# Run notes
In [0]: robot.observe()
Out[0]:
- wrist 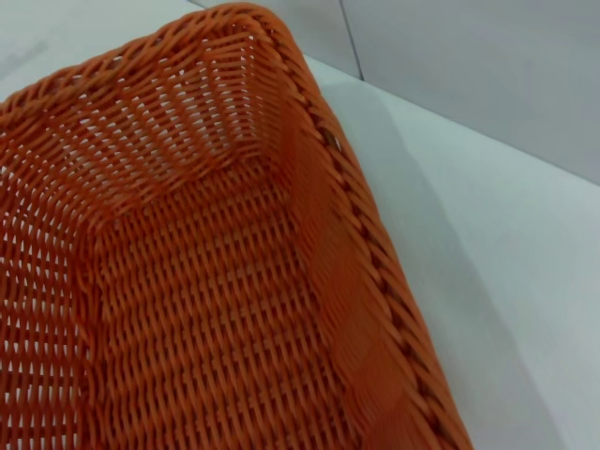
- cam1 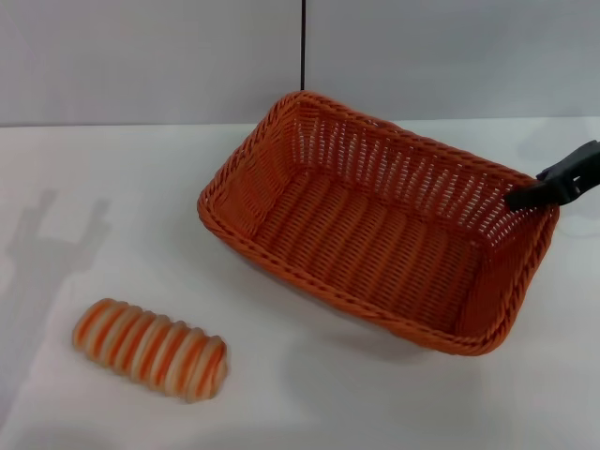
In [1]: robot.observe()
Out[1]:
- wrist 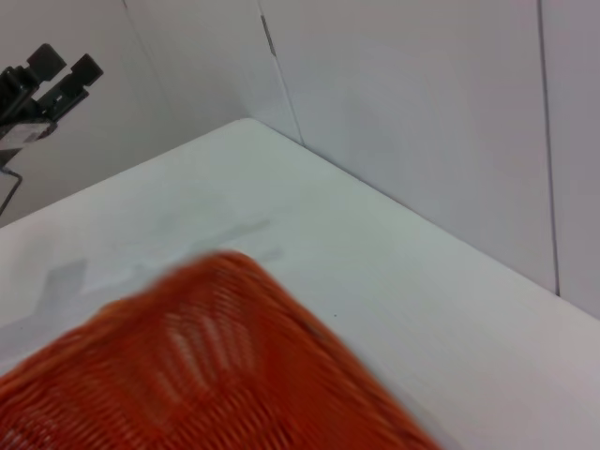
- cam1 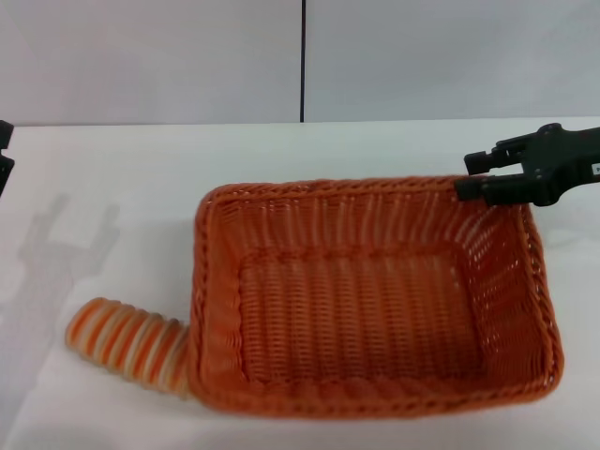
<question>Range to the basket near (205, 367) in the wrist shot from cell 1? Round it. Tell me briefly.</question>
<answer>Close to 44 cm.</answer>
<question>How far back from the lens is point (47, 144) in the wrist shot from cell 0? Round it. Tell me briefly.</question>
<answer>35 cm, roughly.</answer>
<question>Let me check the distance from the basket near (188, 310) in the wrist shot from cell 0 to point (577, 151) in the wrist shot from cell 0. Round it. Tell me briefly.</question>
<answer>Looks like 24 cm.</answer>
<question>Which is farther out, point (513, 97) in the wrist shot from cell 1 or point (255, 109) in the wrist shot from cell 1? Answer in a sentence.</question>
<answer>Point (255, 109) in the wrist shot from cell 1 is the more distant one.</answer>
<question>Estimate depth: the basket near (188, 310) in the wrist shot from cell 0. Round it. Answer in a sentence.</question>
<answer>Its depth is about 36 cm.</answer>
